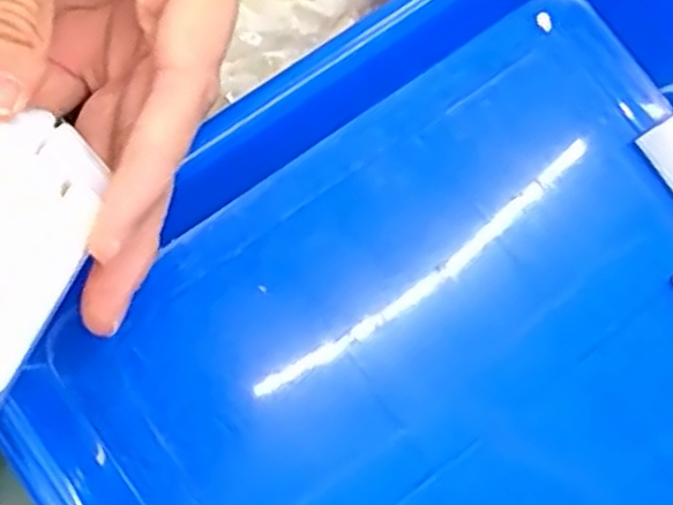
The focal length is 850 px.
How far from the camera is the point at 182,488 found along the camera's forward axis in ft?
0.81

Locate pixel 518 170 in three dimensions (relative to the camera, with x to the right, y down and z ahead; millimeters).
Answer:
(58, -27, 280)

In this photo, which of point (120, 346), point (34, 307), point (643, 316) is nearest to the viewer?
point (34, 307)

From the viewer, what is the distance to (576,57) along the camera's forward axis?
0.29 metres

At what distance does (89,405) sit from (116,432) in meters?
0.01

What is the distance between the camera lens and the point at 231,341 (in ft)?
0.85

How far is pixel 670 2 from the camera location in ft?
0.92

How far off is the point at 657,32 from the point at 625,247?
0.07 meters

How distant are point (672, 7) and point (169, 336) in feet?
0.62

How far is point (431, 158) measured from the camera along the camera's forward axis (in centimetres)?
27.8

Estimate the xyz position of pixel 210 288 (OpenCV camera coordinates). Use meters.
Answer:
(-0.039, 0.011, 0.259)

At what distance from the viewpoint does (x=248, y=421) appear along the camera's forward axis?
0.837 ft

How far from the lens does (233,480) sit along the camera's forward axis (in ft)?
0.82

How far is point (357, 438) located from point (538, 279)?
0.08m

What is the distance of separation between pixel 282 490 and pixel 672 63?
0.605 feet

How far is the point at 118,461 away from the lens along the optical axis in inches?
9.49

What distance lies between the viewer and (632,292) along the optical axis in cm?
28.2

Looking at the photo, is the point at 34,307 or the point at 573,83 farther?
the point at 573,83

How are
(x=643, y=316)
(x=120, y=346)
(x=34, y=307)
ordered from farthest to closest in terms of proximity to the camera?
(x=643, y=316) > (x=120, y=346) > (x=34, y=307)

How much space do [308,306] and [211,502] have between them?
65 millimetres

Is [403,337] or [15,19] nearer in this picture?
[15,19]

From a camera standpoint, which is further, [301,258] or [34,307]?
[301,258]

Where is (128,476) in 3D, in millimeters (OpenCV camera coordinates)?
(-60, 65, 241)
